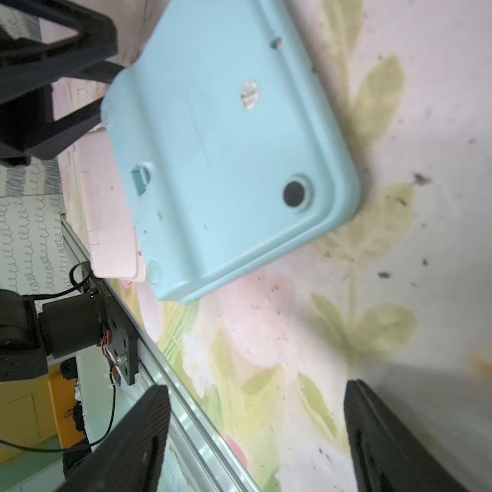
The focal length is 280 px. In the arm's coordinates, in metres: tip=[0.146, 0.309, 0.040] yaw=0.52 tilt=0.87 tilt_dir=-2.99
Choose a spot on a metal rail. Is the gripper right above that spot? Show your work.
Metal rail: pixel (196, 425)
Where the gripper would land: (311, 360)
Offset right in the picture ≈ -0.107 m
Offset up in the picture ≈ -0.106 m
Picture right, in the arm's axes = (cos(yaw), sin(yaw)) = (cos(0.52), sin(0.52)) = (0.868, 0.497)
Picture up, in the arm's axes = (-sin(yaw), cos(yaw)) = (-0.497, 0.868)
Move = offset right × picture right + offset up × picture up = -0.107 × (0.868, 0.497) + (-0.106) × (-0.497, 0.868) = (-0.040, -0.145) m
Goal = tip + move = (0.146, 0.309) + (-0.040, -0.145) = (0.106, 0.164) m
Distance to move = √((-0.040)² + (-0.145)²) = 0.150 m
Lined up (within 0.02 m)? 0.150 ≥ 0.02, so no
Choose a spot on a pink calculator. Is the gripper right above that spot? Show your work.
Pink calculator: pixel (110, 213)
Where the gripper would land: (311, 360)
Offset right in the picture ≈ -0.179 m
Offset up in the picture ≈ 0.046 m
Picture right, in the arm's axes = (cos(yaw), sin(yaw)) = (cos(0.52), sin(0.52)) = (0.868, 0.497)
Picture up, in the arm's axes = (-sin(yaw), cos(yaw)) = (-0.497, 0.868)
Move = offset right × picture right + offset up × picture up = -0.179 × (0.868, 0.497) + 0.046 × (-0.497, 0.868) = (-0.178, -0.049) m
Goal = tip + move = (0.146, 0.309) + (-0.178, -0.049) = (-0.032, 0.260) m
Distance to move = √((-0.178)² + (-0.049)²) = 0.185 m
Lined up (within 0.02 m)? 0.185 ≥ 0.02, so no
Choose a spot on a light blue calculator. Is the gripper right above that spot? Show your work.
Light blue calculator: pixel (231, 161)
Where the gripper would land: (311, 360)
Offset right in the picture ≈ -0.024 m
Offset up in the picture ≈ 0.076 m
Picture right, in the arm's axes = (cos(yaw), sin(yaw)) = (cos(0.52), sin(0.52)) = (0.868, 0.497)
Picture up, in the arm's axes = (-sin(yaw), cos(yaw)) = (-0.497, 0.868)
Move = offset right × picture right + offset up × picture up = -0.024 × (0.868, 0.497) + 0.076 × (-0.497, 0.868) = (-0.059, 0.054) m
Goal = tip + move = (0.146, 0.309) + (-0.059, 0.054) = (0.087, 0.363) m
Distance to move = √((-0.059)² + 0.054²) = 0.080 m
Lined up (within 0.02 m)? 0.080 ≥ 0.02, so no
